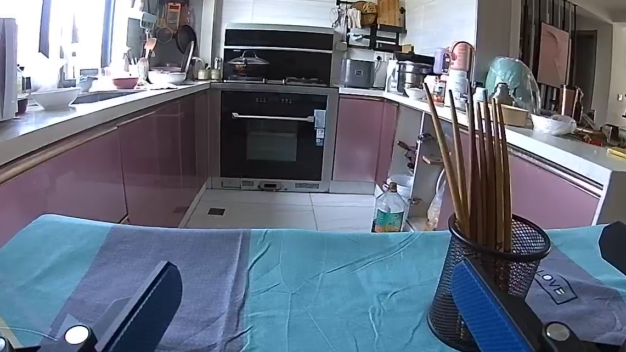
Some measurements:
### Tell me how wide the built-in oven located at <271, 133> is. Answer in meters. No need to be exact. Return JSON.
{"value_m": 0.87}

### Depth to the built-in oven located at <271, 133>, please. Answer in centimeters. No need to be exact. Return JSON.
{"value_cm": 235}

